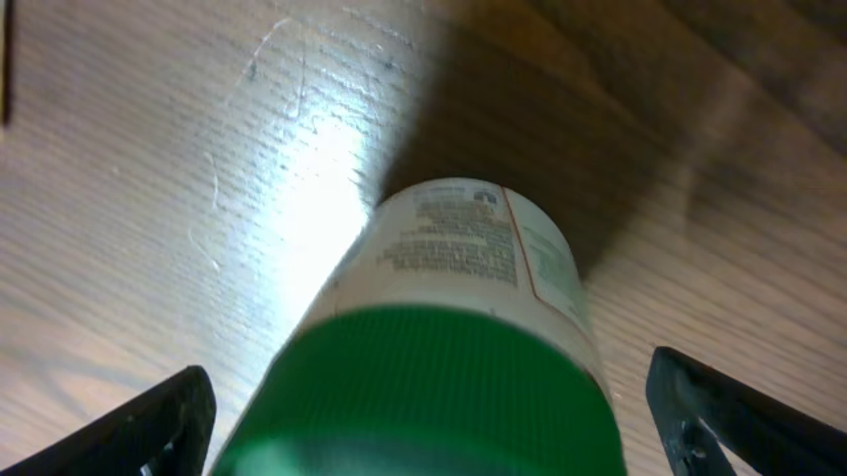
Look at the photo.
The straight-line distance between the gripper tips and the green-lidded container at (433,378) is 38 mm.
